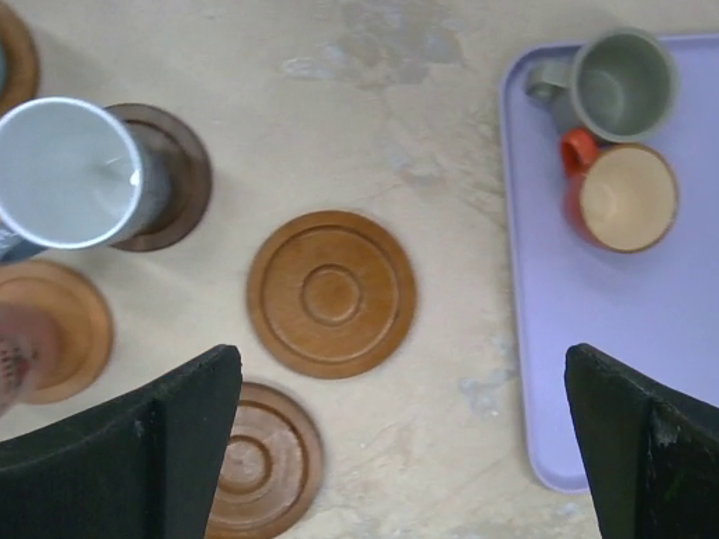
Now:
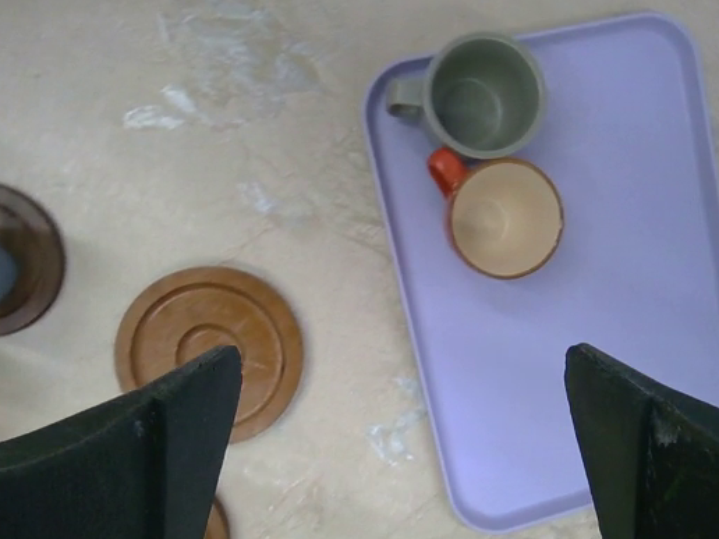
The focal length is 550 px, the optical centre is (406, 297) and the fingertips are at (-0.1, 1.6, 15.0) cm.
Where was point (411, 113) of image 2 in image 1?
[545, 95]
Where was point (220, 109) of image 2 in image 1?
[370, 69]
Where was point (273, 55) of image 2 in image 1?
[424, 26]
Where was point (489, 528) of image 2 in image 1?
[561, 487]
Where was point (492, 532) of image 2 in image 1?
[563, 492]
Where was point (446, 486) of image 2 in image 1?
[527, 444]
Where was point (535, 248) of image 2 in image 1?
[649, 228]
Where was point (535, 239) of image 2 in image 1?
[650, 220]
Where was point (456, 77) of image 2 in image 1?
[590, 67]
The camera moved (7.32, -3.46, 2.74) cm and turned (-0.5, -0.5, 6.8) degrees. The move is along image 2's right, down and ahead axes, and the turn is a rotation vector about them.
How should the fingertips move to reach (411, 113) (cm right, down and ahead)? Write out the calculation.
Same point in image 1: (545, 95)
Lens distortion: small
With the camera's turn undone = (545, 95) rotated by (0.5, 0.5, -6.8) degrees = (525, 74)
Parallax in x = 525 - 411 = 114 px
Pixels from centre = 525 - 406 = 119 px
Depth = (focal length * move right - pixels from centre * move ahead) / parallax = (550 * 7.32 - 119 * 2.74) / 114 = (4026 - 326.06) / 114 = 3699.94 / 114 = 32.5 cm
Right of the camera = (x - centre x) * depth / focal length = (411 - 406) * 32.5 / 550 = 0.3 cm
Down from the camera = (y - centre y) * depth / focal length = (113 - 297) * 32.5 / 550 = -10.9 cm
From the fingertips = (right, down, depth) - fingertips = (0.3, -10.9, 32.5) - (-0.1, 1.6, 15.0) = (0.4, -12.5, 17.5) cm
Would closing now pinch that exact spot? no
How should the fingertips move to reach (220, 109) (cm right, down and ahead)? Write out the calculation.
Same point in image 1: (370, 69)
Lens distortion: small
With the camera's turn undone = (370, 69) rotated by (0.5, 0.5, -6.8) degrees = (348, 69)
Parallax in x = 348 - 220 = 128 px
Pixels from centre = 348 - 406 = -58 px
Depth = (focal length * move right - pixels from centre * move ahead) / parallax = (550 * 7.32 - (-58) * 2.74) / 128 = (4026 - (-158.92)) / 128 = 4184.92 / 128 = 32.7 cm
Right of the camera: about -11.2 cm
Down from the camera: about -11.3 cm
From the fingertips = (right, down, depth) - fingertips = (-11.2, -11.3, 32.7) - (-0.1, 1.6, 15.0) = (-11.1, -12.9, 17.7) cm
Would closing now pinch that exact spot? no
